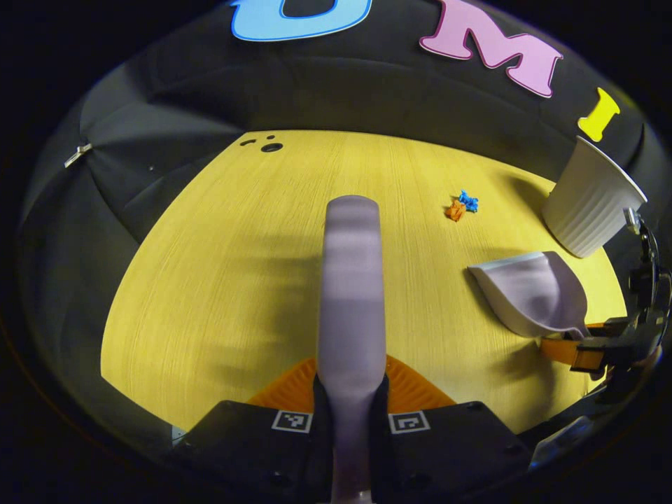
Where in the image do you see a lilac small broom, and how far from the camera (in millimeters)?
(353,280), 122 millimeters

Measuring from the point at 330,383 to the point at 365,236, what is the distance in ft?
0.322

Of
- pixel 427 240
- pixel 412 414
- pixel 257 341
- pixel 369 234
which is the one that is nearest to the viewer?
pixel 412 414

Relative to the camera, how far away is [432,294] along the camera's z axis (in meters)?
0.258

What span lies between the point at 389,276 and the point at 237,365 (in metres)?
0.222

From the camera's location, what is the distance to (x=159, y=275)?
0.896 ft

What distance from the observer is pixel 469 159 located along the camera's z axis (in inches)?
19.21

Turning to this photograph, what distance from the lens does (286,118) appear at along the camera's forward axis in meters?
0.509

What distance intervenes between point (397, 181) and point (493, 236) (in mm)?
215

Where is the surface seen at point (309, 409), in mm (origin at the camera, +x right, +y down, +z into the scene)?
(-13, 79, 76)

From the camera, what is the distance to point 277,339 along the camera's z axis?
0.736ft

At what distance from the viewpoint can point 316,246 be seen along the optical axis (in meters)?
0.305

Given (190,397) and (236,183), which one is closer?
(190,397)

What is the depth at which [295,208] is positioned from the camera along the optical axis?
350 millimetres

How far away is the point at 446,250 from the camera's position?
301 mm

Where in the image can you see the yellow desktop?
(215, 280)

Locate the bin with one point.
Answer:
[590, 199]

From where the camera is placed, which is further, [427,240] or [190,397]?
[427,240]

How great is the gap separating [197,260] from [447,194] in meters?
0.455

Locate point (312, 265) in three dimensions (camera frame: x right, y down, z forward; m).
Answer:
(-0.030, 0.020, 0.285)

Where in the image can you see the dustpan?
[535, 290]
